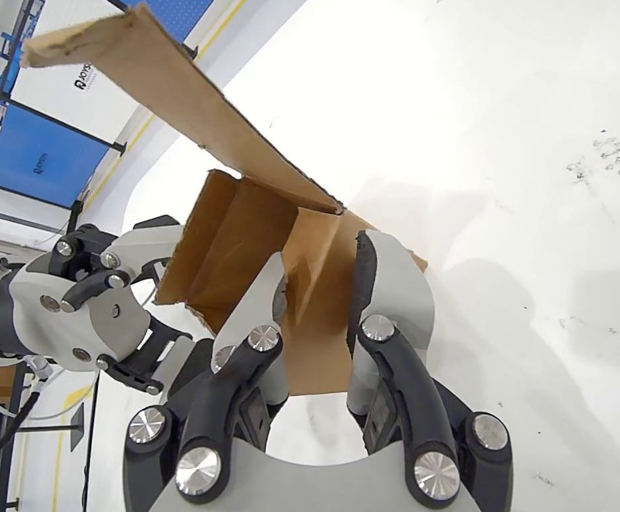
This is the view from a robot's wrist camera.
- Is the surface at (611,439) at less than 0.04 m from the camera?
= No.
- Camera-to-surface at (402,155) range in meters? Leave out the unit.
= 0.209
- So is the surface at (403,269) further from the camera than 0.052 m, would you say?
= Yes.
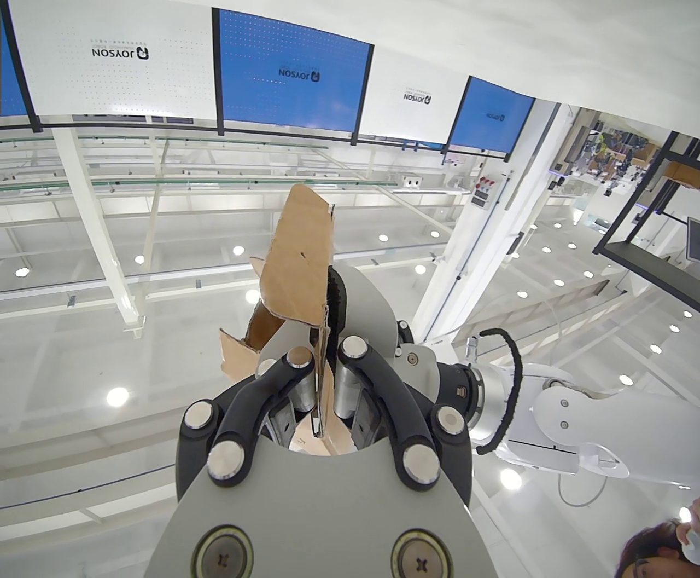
- Is the surface at (490,524) at less than 5 m from the camera?
= Yes.
- Camera-to-surface at (192,342) range in meters? Leave out the unit.
= 3.539
- So is the surface at (154,374) further from the camera than 5 m, would you say?
= No.
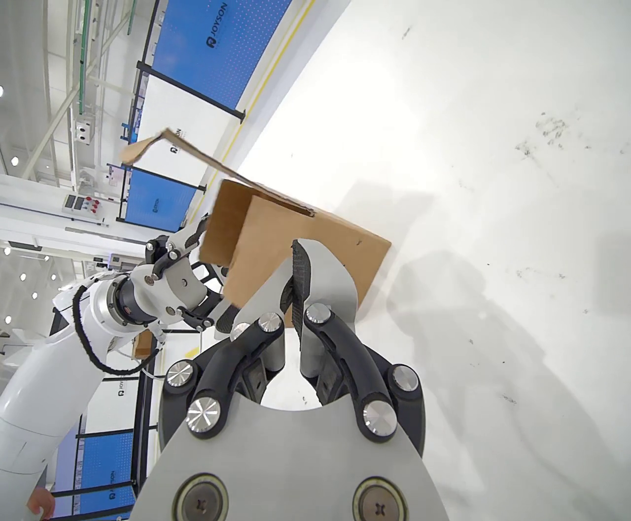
- Is the surface at (140,324) at less than 0.1 m from the camera?
= No.
- Camera-to-surface at (437,437) range in meters? Leave out the unit.
= 0.133
- So is the surface at (193,19) further from the camera than 3 m, would you say?
= No.
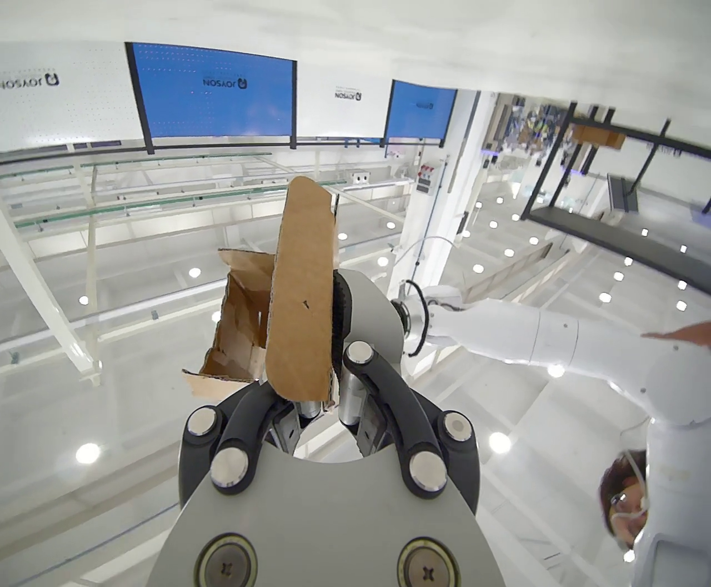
- Is the surface at (157,254) at less than 2 m from the camera?
= No.
- Camera-to-surface at (142,406) range in meters? Leave out the unit.
= 3.082
- So is the surface at (260,46) further from the camera than 0.73 m, would you say?
= No.
